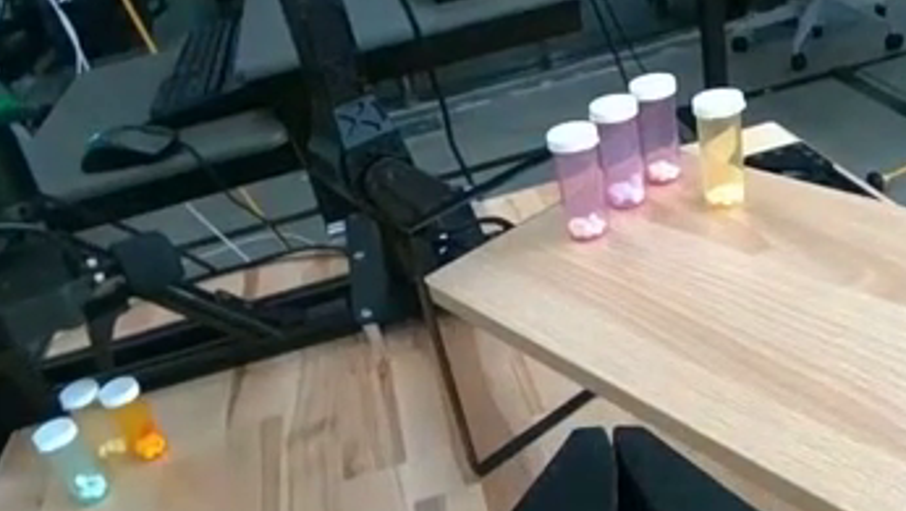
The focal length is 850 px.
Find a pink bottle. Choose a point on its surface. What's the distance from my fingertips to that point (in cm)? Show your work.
Where the fingertips would meet: at (623, 459), depth: about 10.9 cm
Pink bottle: at (572, 140), depth: about 44.4 cm
Ahead = object depth - fingertip depth = 44.4 - 10.9 = 33.5 cm
Right of the fingertips: about 0.5 cm
Down from the fingertips: about -10.9 cm
Straight-line distance = sqrt(ahead^2 + right^2 + down^2) = sqrt(33.5^2 + 0.5^2 + (-10.9)^2) = 35.2 cm
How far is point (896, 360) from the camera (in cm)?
34.3
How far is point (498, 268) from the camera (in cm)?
46.7
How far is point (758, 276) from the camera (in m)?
0.41
